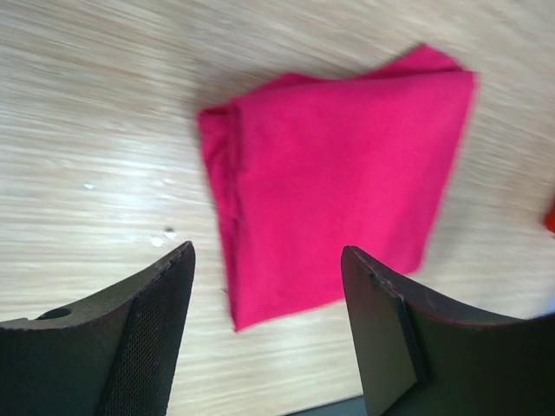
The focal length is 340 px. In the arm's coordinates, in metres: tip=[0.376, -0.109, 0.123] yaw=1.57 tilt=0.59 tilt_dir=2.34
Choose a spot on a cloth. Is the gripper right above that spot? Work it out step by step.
Cloth: pixel (323, 166)
Where the gripper would land: (206, 173)
Gap right in the image ≈ 0.087 m
Gap up in the image ≈ -0.005 m (measured parallel to the ground, though from here the point appears above the landing spot)
Image right, in the arm's axes = (cos(yaw), sin(yaw)) = (cos(1.57), sin(1.57)) = (0.001, 1.000)
Image up, in the arm's axes = (-sin(yaw), cos(yaw)) = (-1.000, 0.001)
Move = gap right × image right + gap up × image up = 0.087 × (0.001, 1.000) + (-0.005) × (-1.000, 0.001) = (0.005, 0.087) m
New position = tip + move = (0.376, -0.109) + (0.005, 0.087) = (0.381, -0.022) m
Distance to move = √(0.005² + 0.087²) = 0.087 m
Lined up (within 0.02 m)? 0.087 ≥ 0.02, so no
